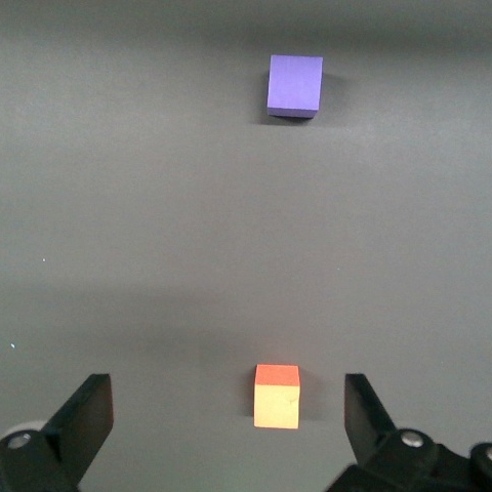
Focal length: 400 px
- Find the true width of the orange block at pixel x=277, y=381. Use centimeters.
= 5.9
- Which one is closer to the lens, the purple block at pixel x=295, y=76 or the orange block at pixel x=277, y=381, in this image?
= purple block
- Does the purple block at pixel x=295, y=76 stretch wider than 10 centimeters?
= No
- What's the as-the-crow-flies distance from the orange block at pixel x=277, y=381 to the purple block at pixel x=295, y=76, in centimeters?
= 39.3
